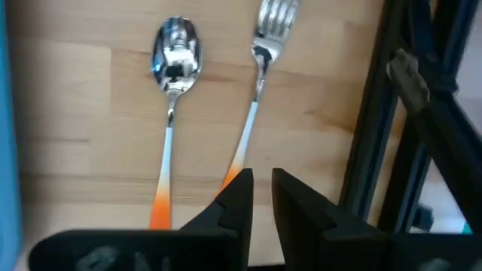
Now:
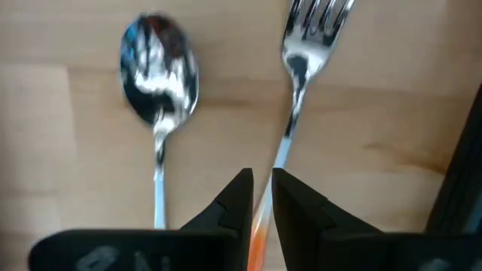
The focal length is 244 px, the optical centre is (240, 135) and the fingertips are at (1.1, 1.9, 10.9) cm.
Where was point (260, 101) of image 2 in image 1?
[238, 78]
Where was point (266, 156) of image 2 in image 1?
[241, 116]
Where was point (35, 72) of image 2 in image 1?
[90, 51]
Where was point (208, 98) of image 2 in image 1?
[204, 75]
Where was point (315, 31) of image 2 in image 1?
[273, 35]
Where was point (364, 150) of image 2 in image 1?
[303, 115]
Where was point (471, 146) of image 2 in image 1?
[365, 113]
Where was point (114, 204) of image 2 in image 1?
[133, 151]
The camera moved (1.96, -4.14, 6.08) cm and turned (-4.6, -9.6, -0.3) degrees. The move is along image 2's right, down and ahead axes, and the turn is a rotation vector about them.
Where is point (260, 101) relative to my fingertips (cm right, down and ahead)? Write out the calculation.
Same point in image 1: (238, 78)
Lens distortion: small
With the camera's turn undone = (238, 78) rotated by (4.6, 9.6, 0.3) degrees = (280, 56)
Parallax in y = 56 − 101 = -45 px
Pixels from centre = 56 − 135 = -79 px
Depth = (focal length × move down − pixels from centre × move ahead) ÷ parallax = (244 × (-4.14) − (-79) × 6.08) ÷ (-45) = (-1010.16 − (-480.32)) ÷ (-45) = -529.84 ÷ (-45) = 11.8 cm
Right of the camera = (x − centre x) × depth ÷ focal length = (260 − 240) × 11.8 ÷ 244 = 1.0 cm
Down from the camera = (y − centre y) × depth ÷ focal length = (101 − 135) × 11.8 ÷ 244 = -1.6 cm
From the fingertips = (right, down, depth) − fingertips = (1.0, -1.6, 11.8) − (1.1, 1.9, 10.9) = (-0.1, -3.5, 0.9) cm
Between the fingers? no
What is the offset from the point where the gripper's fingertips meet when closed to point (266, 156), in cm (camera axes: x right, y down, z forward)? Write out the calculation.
Same point in image 1: (241, 116)
Lens distortion: small
With the camera's turn undone = (241, 116) rotated by (4.6, 9.6, 0.3) degrees = (283, 96)
Parallax in y = 96 − 156 = -60 px
Pixels from centre = 96 − 135 = -39 px
Depth = (focal length × move down − pixels from centre × move ahead) ÷ parallax = (244 × (-4.14) − (-39) × 6.08) ÷ (-60) = (-1010.16 − (-237.12)) ÷ (-60) = -773.04 ÷ (-60) = 12.9 cm
Right of the camera = (x − centre x) × depth ÷ focal length = (266 − 240) × 12.9 ÷ 244 = 1.4 cm
Down from the camera = (y − centre y) × depth ÷ focal length = (156 − 135) × 12.9 ÷ 244 = 1.1 cm
From the fingertips = (right, down, depth) − fingertips = (1.4, 1.1, 12.9) − (1.1, 1.9, 10.9) = (0.3, -0.8, 2.0) cm
Between the fingers? no
